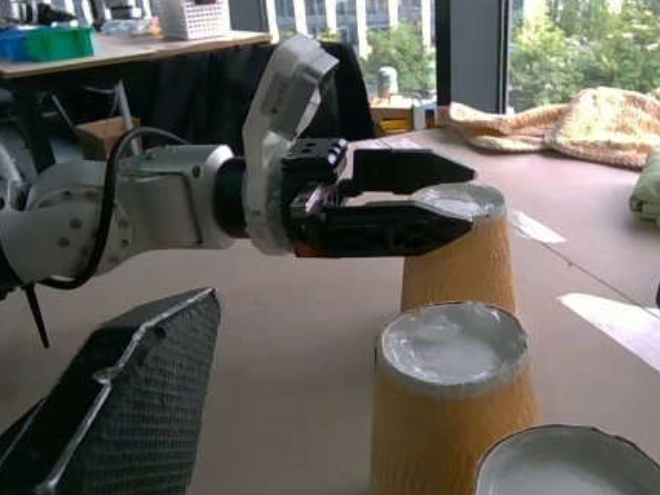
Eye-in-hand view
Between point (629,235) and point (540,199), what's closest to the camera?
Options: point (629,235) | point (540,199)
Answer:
point (629,235)
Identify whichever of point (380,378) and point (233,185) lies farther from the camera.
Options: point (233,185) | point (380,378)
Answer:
point (233,185)
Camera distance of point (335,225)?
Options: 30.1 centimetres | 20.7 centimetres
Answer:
30.1 centimetres
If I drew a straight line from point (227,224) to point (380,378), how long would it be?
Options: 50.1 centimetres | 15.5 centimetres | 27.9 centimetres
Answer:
15.5 centimetres
